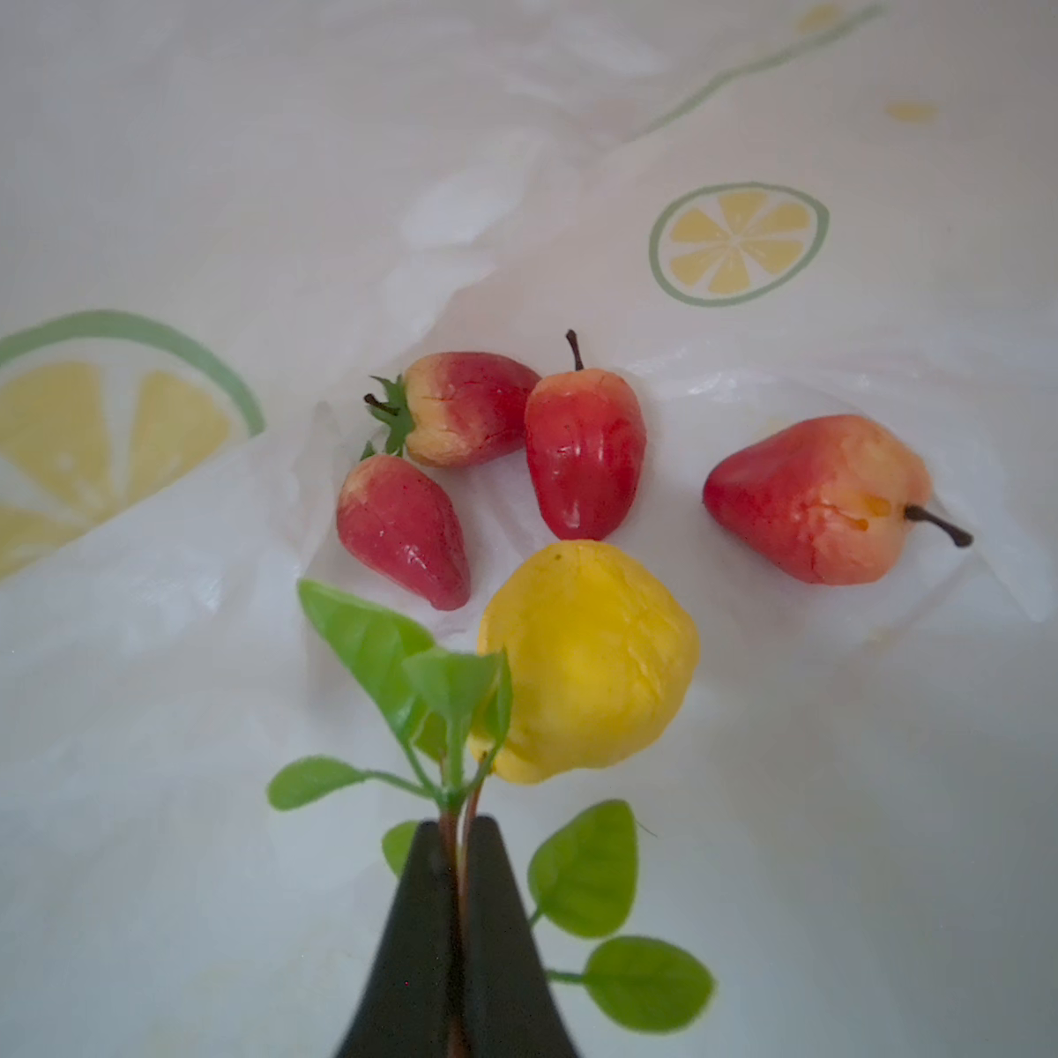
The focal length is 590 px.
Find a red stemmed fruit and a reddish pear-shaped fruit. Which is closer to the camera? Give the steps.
Red stemmed fruit: at (586, 452), depth ≈ 23.9 cm
Reddish pear-shaped fruit: at (820, 512), depth ≈ 19.9 cm
Depths: 19.9 < 23.9
Closer: reddish pear-shaped fruit
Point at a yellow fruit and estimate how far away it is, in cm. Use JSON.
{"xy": [591, 659], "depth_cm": 12.4}
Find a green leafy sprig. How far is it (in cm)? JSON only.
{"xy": [417, 677], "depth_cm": 11.1}
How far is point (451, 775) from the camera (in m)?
0.102
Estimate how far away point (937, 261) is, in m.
0.285
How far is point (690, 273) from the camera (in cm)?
32.7
